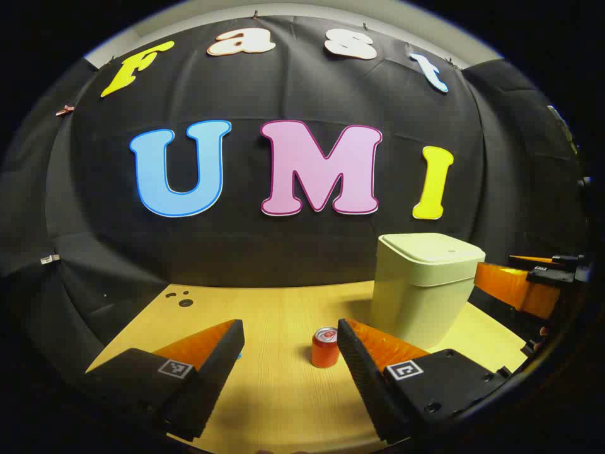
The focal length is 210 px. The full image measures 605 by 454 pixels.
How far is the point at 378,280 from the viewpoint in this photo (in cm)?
43.3

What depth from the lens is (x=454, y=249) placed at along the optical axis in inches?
12.00

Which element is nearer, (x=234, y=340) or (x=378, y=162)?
(x=234, y=340)

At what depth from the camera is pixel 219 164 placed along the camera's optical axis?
1.692ft

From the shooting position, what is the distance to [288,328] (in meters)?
0.512

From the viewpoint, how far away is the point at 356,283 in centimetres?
77.2

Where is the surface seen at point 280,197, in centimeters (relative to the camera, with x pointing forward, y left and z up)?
(57.5, 6.2, 9.7)

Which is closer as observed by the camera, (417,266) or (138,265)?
(417,266)

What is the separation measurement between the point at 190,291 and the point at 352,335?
76.0 cm

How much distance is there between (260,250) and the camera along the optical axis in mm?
633

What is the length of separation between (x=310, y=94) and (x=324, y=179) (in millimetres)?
305

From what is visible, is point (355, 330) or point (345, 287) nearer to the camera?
point (355, 330)

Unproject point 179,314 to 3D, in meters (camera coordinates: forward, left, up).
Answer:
(0.519, 0.399, -0.324)

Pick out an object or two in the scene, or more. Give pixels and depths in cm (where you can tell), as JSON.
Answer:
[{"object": "pop can", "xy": [325, 346], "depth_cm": 32.2}, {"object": "wooden table", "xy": [280, 391]}, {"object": "pale green bin", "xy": [423, 287], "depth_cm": 27.7}]

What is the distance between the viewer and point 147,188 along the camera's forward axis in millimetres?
482

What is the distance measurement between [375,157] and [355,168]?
8.2 cm

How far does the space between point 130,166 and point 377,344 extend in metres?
0.758

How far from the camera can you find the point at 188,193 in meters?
0.521
